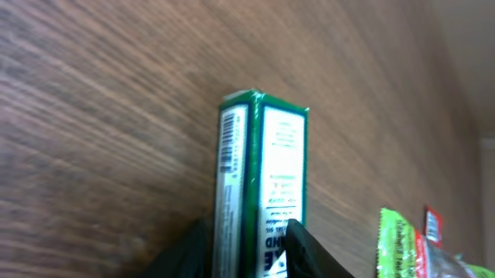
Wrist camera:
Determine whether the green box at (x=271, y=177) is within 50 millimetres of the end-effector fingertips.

Yep.

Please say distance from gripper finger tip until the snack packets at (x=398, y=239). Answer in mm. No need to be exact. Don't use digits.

One hundred eighty millimetres.

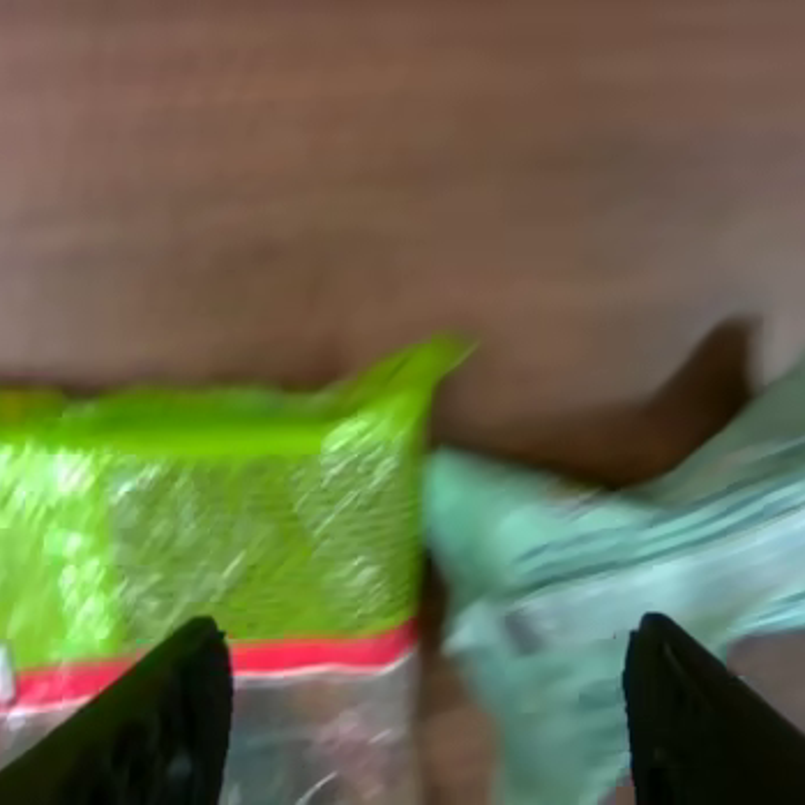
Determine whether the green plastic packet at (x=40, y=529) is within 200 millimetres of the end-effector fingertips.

Yep.

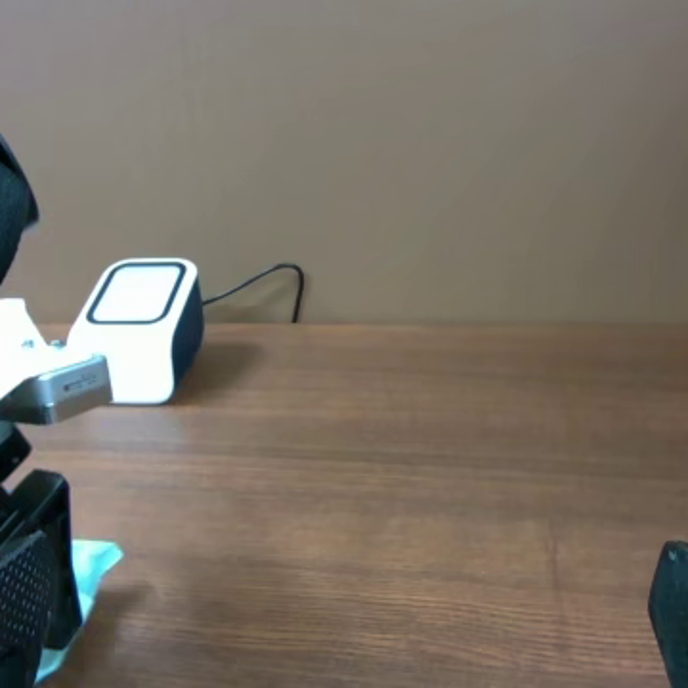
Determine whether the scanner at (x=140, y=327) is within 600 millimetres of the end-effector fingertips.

Yep.

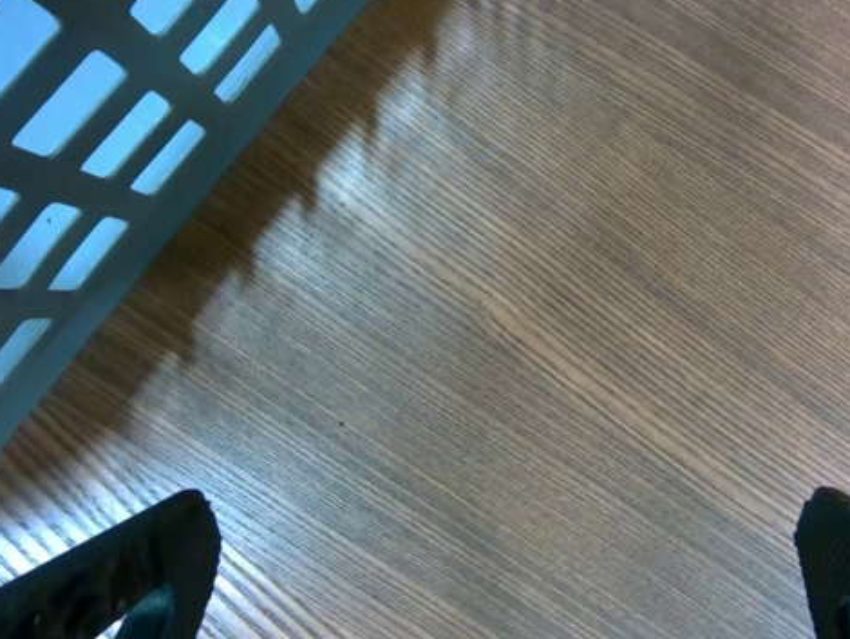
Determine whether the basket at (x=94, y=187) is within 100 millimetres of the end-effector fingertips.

Nope.

